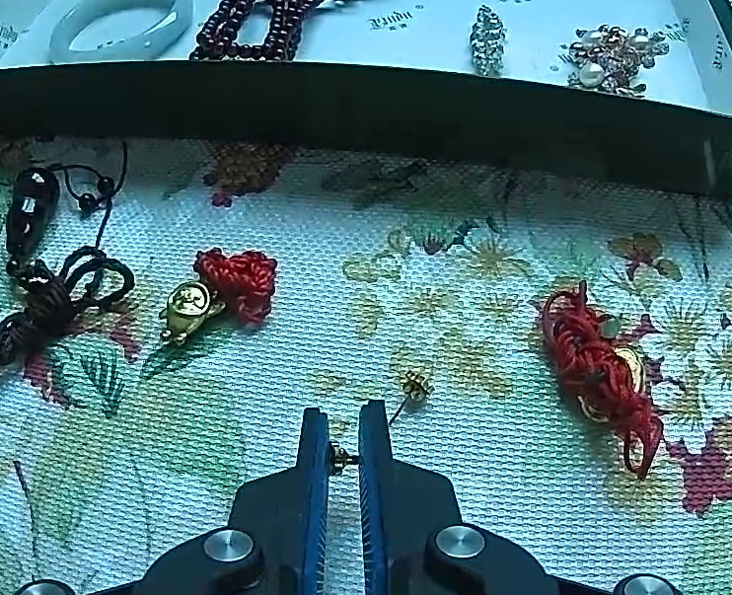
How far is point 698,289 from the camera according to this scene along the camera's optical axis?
0.158 m

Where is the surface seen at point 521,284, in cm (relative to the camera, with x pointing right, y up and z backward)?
(4.3, 0.3, -16.3)

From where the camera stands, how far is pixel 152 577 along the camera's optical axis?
0.070m

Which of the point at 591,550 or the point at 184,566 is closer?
the point at 184,566

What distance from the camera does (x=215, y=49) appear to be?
0.684ft

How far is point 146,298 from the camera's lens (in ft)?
0.550

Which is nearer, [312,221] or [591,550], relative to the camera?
[591,550]

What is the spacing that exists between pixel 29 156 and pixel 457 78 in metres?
0.164

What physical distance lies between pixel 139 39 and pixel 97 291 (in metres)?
0.116

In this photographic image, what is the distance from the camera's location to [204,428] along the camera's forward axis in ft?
0.479

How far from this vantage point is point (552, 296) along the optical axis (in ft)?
0.500

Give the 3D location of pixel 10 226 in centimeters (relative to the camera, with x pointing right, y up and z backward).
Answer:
(-11.6, 2.3, -17.3)

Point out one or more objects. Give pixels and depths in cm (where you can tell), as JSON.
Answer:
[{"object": "small gold earring", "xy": [414, 382], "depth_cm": 14.7}, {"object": "dark green tray", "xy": [337, 118], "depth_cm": 18.0}, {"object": "red cord charm", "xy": [594, 370]}, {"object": "red knot", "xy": [224, 290], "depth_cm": 16.0}]

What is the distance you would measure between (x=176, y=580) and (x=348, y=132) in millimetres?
146

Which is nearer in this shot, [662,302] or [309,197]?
[662,302]

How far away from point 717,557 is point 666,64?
184 mm

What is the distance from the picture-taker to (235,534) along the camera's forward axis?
8.1 cm

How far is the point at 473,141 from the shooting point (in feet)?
0.584
